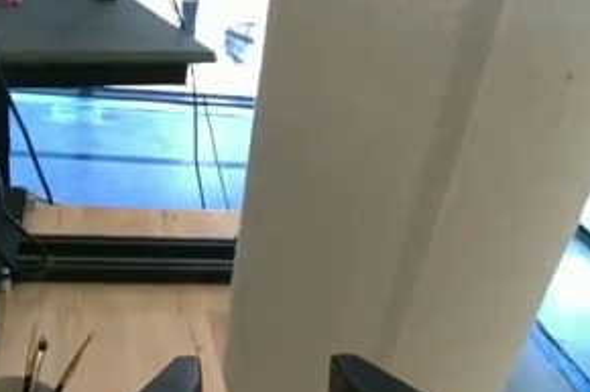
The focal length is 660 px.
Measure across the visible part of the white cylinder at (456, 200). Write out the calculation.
True span: about 13.9 cm
Opposite edges: (249, 174), (578, 216)
Span in the image = sqrt((578 - 249)^2 + (216 - 174)^2) = 332 px
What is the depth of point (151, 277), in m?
0.759
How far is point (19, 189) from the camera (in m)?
0.839
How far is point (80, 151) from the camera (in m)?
3.087
